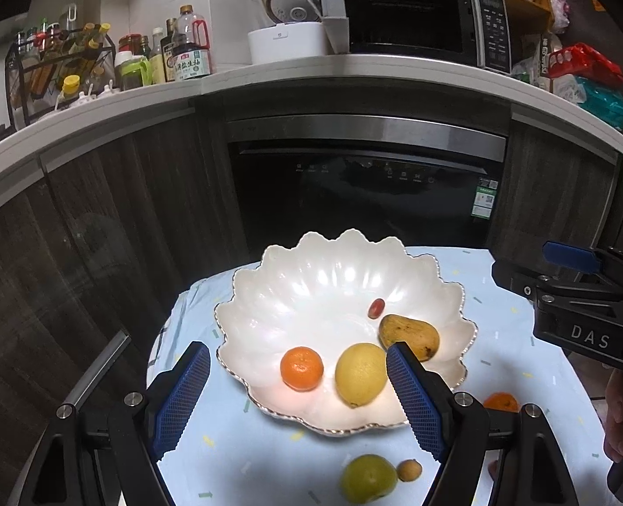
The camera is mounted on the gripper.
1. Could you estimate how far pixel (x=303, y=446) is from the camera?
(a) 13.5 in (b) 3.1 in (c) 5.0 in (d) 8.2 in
d
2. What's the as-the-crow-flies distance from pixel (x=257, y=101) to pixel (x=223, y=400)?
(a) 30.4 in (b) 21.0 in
b
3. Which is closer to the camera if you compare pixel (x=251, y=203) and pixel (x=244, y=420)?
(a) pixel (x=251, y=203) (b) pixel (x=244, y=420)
b
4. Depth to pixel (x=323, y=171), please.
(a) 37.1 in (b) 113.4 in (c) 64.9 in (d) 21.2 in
d
